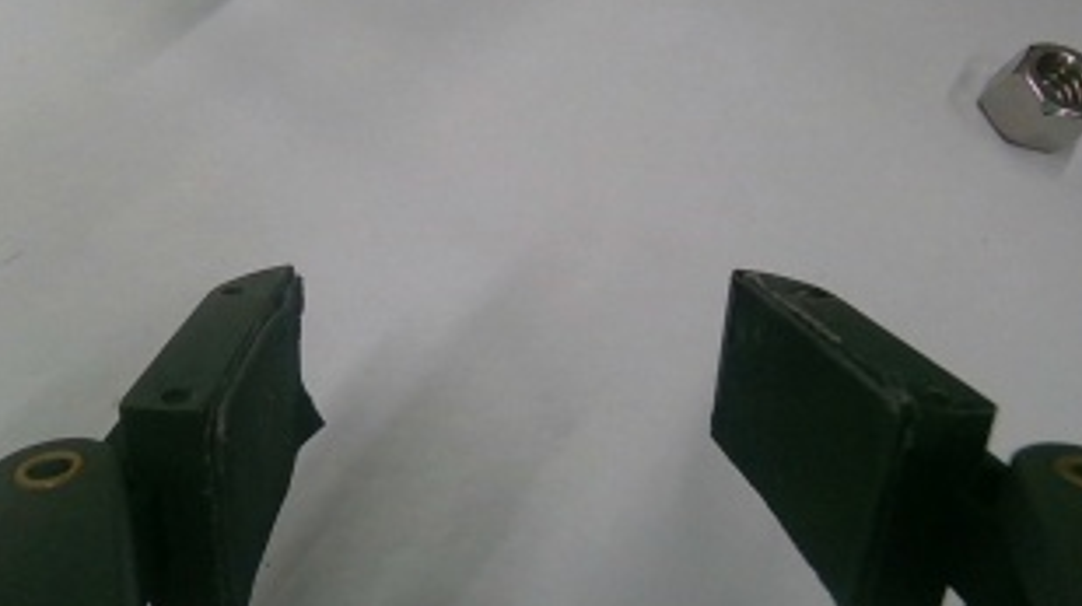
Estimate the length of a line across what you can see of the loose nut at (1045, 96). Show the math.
Actual span ≈ 2.2 cm
Endpoints: (1013, 60), (1080, 136)
Apparent span = √((1080 − 1013)² + (136 − 60)²) = 101 px
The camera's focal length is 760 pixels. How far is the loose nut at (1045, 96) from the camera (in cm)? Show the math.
Depth = focal length × actual span / apparent span = 760 × 2.2 / 101 = 16.6 cm
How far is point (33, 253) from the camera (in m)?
0.135
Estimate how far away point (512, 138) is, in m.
0.158
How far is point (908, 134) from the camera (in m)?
0.173
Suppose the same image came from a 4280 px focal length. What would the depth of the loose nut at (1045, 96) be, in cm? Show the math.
Depth = focal length × actual span / apparent span = 4280 × 2.2 / 101 = 93.2 cm
